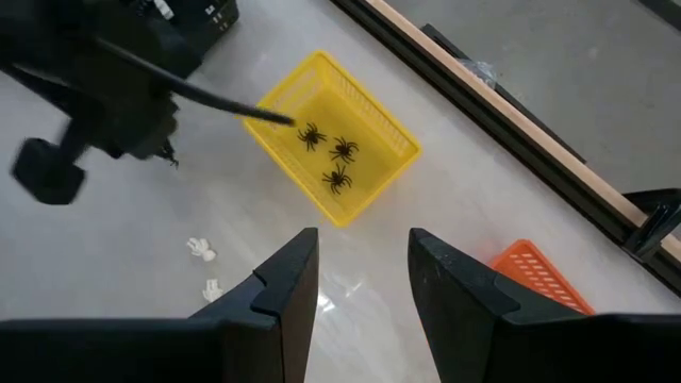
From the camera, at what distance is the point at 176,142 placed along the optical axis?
1.373 feet

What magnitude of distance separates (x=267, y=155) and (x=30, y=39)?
0.24m

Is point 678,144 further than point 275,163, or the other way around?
point 678,144

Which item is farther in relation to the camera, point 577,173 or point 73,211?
point 73,211

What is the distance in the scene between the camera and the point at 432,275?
0.09 m

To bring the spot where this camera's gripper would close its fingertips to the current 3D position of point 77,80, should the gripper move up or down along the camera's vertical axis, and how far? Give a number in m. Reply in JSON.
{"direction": "up", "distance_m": 0.083}

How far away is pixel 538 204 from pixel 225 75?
0.39m

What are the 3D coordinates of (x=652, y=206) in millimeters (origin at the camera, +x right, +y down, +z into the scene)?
(315, 17, 342)

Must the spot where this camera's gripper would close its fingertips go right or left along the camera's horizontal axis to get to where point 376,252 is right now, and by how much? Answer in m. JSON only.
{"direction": "right", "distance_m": 0.030}

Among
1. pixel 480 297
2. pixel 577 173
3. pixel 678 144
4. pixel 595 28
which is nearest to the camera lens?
pixel 480 297

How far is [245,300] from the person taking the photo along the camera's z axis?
0.06 metres

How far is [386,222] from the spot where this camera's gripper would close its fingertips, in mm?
273

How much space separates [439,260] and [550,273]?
28.6cm

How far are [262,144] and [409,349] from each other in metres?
0.26

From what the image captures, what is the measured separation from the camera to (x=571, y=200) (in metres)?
0.36

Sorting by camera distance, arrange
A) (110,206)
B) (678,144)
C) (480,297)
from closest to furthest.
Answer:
1. (480,297)
2. (110,206)
3. (678,144)

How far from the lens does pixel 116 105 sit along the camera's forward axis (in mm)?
240

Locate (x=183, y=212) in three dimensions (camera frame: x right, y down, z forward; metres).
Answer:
(-0.182, 0.026, 0.405)

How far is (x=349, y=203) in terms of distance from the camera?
1.247 feet

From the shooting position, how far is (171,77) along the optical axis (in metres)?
0.25

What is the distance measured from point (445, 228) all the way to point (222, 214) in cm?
25.0

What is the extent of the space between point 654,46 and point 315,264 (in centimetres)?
164.0

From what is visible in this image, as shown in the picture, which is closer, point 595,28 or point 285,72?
point 285,72

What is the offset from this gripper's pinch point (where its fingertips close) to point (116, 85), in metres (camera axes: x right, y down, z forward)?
(-0.157, -0.087, 0.117)

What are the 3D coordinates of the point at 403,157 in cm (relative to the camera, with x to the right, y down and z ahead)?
(6.9, -3.4, 36.9)

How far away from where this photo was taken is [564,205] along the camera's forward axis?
1.188 ft

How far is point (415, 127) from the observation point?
1.282 ft
